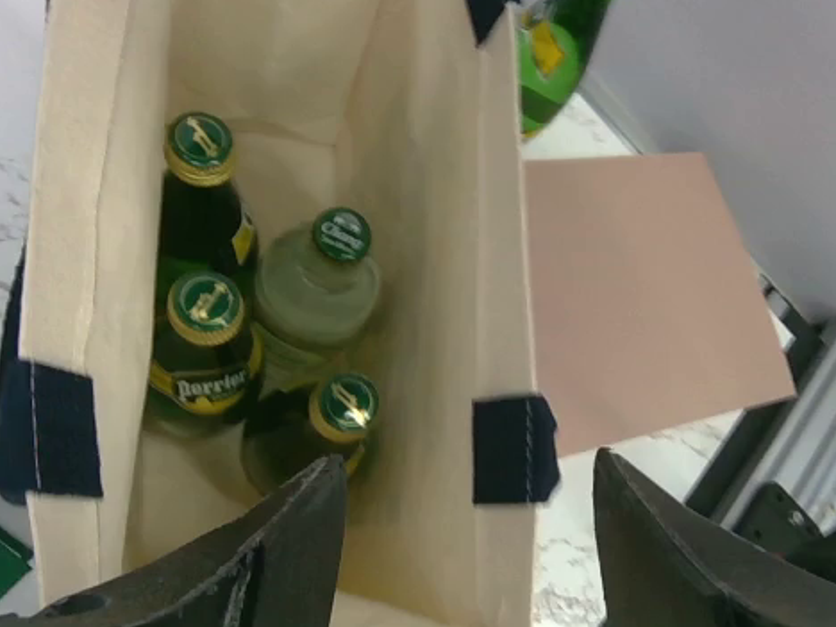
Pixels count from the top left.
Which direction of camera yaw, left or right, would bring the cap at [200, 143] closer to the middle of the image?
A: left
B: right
A
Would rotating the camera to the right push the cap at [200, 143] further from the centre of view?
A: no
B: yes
B
